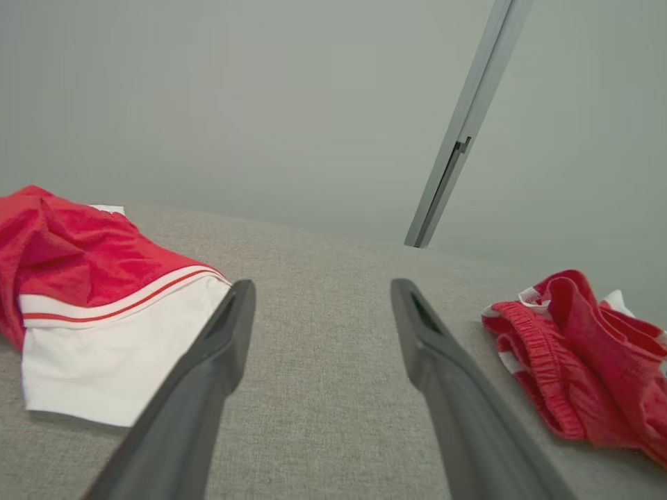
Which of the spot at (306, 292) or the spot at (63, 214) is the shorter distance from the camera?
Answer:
The spot at (63, 214).
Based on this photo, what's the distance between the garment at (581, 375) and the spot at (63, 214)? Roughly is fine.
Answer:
15 in.
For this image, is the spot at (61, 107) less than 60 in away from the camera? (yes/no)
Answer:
Yes.
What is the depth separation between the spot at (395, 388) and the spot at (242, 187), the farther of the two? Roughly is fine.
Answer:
18 in.
